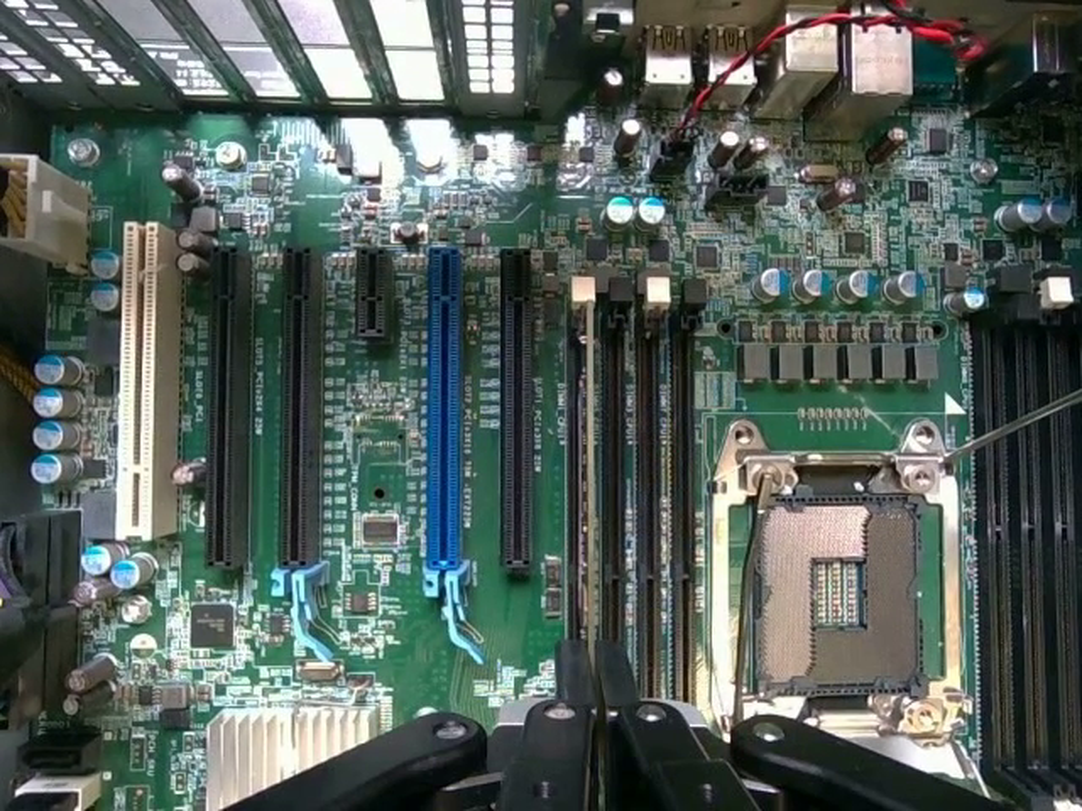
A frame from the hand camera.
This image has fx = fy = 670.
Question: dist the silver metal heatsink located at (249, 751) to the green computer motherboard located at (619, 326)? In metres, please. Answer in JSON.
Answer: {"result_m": 0.158}

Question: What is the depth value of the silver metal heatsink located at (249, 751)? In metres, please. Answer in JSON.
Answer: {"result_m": 0.182}

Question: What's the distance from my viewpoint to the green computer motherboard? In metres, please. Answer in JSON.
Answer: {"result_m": 0.194}

